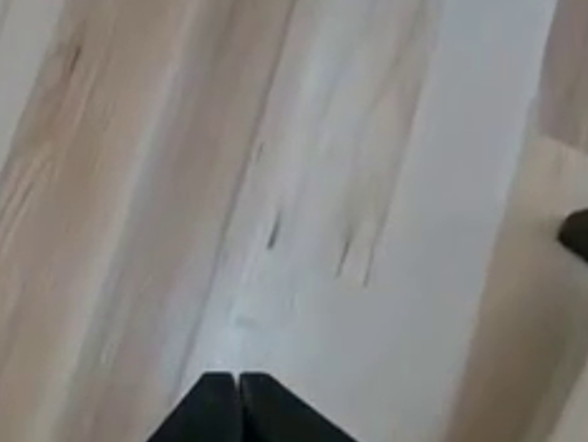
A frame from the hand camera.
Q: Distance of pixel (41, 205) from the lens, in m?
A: Around 0.260 m.
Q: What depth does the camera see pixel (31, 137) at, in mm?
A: Around 262 mm.
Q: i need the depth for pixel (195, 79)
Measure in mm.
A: Around 286 mm.
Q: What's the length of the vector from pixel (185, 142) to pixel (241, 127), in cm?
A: Around 2.1 cm.
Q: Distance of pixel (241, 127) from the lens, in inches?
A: Around 11.4 in.
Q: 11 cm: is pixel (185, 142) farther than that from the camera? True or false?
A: True.
